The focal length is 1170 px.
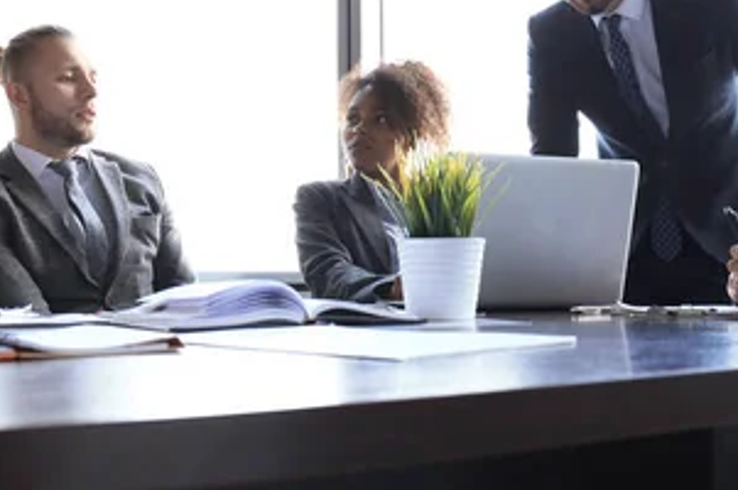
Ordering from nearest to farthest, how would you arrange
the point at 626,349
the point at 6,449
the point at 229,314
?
the point at 6,449, the point at 626,349, the point at 229,314

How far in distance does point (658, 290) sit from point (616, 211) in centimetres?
71

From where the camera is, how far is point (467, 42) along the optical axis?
368 cm

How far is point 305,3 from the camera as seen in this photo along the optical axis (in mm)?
3798

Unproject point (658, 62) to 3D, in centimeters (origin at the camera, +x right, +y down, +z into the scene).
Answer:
(67, -42, 268)

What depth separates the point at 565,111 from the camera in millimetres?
2812

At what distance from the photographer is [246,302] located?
149 cm

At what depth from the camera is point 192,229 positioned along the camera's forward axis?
379 cm

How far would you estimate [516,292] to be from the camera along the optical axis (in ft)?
6.61

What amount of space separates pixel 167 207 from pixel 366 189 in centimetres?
62

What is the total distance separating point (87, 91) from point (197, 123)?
811mm

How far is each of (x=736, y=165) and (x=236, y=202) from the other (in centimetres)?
171

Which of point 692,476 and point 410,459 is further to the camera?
point 692,476

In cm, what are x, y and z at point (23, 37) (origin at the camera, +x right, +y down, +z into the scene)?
(-88, -53, 305)

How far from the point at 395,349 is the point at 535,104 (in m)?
1.99

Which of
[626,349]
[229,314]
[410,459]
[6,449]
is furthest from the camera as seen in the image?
[229,314]

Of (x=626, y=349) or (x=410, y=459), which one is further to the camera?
(x=626, y=349)

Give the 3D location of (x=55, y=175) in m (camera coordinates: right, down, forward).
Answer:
(-0.78, -0.18, 2.99)

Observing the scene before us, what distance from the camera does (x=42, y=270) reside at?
289cm

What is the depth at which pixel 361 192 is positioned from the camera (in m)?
2.88

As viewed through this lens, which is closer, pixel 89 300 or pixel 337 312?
pixel 337 312

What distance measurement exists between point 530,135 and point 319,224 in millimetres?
565

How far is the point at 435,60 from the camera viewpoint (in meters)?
3.49
